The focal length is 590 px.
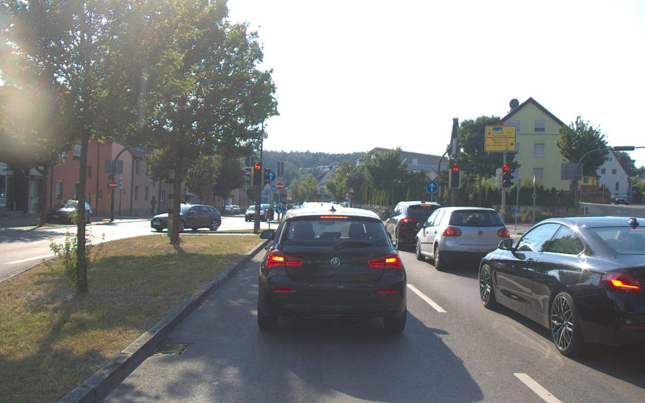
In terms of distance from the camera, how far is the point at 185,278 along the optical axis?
10.8 metres

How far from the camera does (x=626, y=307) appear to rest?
17.9 ft

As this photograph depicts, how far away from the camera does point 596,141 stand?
58854 mm

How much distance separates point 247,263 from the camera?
49.9 ft

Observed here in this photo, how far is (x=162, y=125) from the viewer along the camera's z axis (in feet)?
60.2

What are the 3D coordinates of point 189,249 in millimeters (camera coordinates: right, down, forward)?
(-3960, 1371, 17677)

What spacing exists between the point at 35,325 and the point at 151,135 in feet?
37.0

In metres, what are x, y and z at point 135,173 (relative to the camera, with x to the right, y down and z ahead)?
(-19.95, -2.83, 63.33)

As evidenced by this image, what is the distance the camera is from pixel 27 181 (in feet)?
136

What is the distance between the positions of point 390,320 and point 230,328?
76.2 inches

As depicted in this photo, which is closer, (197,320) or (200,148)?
(197,320)

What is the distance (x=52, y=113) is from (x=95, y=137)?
989 millimetres

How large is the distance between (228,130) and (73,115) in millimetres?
9889

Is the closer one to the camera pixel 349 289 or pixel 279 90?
pixel 349 289

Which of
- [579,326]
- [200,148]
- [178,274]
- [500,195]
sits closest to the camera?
[579,326]

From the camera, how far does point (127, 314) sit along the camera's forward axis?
7.30m

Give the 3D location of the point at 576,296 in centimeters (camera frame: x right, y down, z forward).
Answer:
(263, 94, 619)

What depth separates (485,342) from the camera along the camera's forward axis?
673 centimetres

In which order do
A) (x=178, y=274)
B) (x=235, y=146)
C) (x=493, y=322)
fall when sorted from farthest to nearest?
(x=235, y=146), (x=178, y=274), (x=493, y=322)

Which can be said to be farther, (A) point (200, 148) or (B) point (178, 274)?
(A) point (200, 148)

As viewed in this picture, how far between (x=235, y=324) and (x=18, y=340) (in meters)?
2.51

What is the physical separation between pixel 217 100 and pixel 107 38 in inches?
346

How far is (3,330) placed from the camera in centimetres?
628
